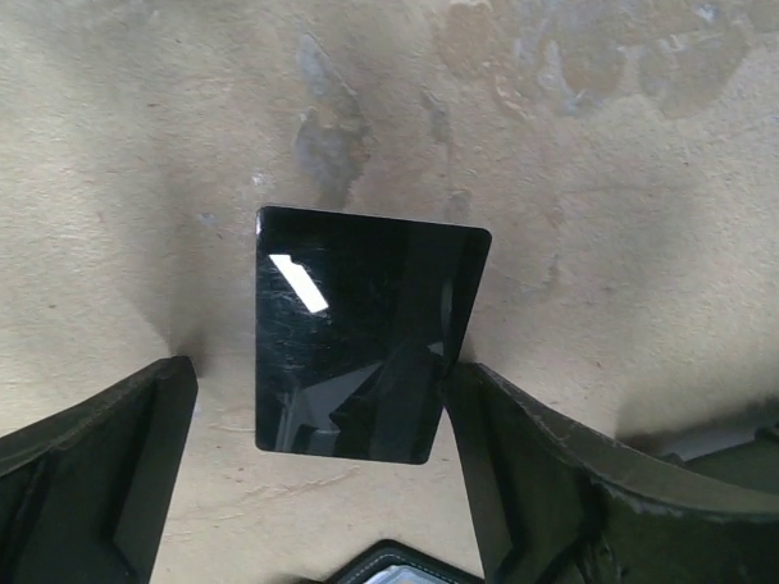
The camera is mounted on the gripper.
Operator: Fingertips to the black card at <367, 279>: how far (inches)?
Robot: 1.2 inches.
